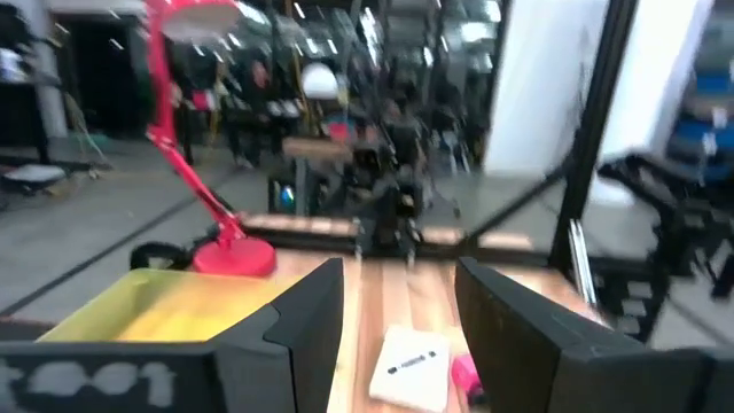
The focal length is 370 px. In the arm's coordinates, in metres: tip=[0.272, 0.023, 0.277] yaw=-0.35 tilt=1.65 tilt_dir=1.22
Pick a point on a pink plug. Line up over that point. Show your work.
Pink plug: at (465, 376)
Going straight down, the gripper lands: below the image
Error right in the image ≈ 0.122 m
Error up in the image ≈ 0.276 m
Image right, in the arm's axes = (cos(yaw), sin(yaw)) = (cos(-0.35), sin(-0.35)) = (0.939, -0.343)
Image up, in the arm's axes = (-sin(yaw), cos(yaw)) = (0.343, 0.939)
Move = error right · image right + error up · image up = 0.122 · (0.939, -0.343) + 0.276 · (0.343, 0.939) = (0.209, 0.217) m
Target = tip + move = (0.272, 0.023) + (0.209, 0.217) = (0.481, 0.240) m
Distance to move = √(0.209² + 0.217²) = 0.301 m
Already lined up (within 0.02 m)? 0.301 ≥ 0.02, so no
